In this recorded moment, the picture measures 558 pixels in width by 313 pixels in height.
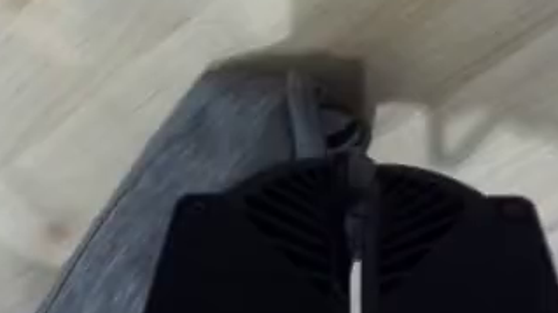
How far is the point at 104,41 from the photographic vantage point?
28.0cm

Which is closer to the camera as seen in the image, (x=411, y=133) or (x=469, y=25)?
(x=469, y=25)

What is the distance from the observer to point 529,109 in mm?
268

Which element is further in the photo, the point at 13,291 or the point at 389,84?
the point at 13,291

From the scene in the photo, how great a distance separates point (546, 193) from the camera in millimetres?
287

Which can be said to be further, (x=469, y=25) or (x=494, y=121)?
(x=494, y=121)

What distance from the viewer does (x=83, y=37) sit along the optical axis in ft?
0.920

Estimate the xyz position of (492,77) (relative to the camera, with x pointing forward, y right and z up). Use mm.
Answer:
(263, 91, 33)

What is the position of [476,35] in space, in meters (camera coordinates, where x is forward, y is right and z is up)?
(0.254, 0.081, 0.050)

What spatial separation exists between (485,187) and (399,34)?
0.281ft

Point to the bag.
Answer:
(123, 242)

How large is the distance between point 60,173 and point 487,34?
0.681 ft

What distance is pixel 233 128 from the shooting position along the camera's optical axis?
9.67 inches

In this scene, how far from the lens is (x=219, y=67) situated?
27.8 centimetres

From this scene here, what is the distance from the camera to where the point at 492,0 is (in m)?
0.246

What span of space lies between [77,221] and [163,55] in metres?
0.104

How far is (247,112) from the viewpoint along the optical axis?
24.5cm
